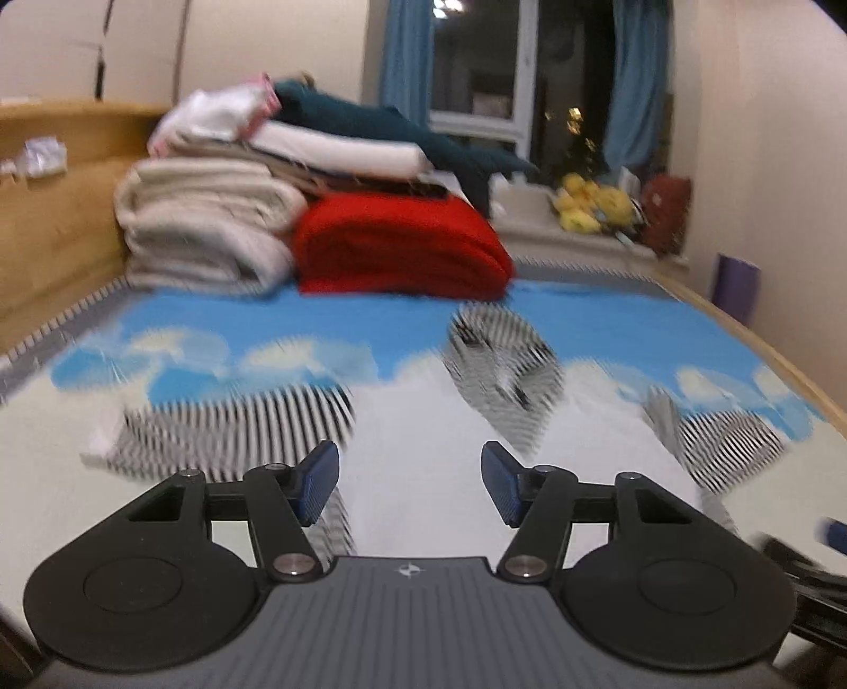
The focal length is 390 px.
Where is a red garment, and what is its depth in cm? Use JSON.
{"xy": [354, 243], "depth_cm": 93.1}
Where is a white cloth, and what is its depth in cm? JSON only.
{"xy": [324, 151], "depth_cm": 94.0}
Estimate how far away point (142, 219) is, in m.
0.89
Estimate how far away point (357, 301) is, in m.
0.98
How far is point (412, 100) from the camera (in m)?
1.68
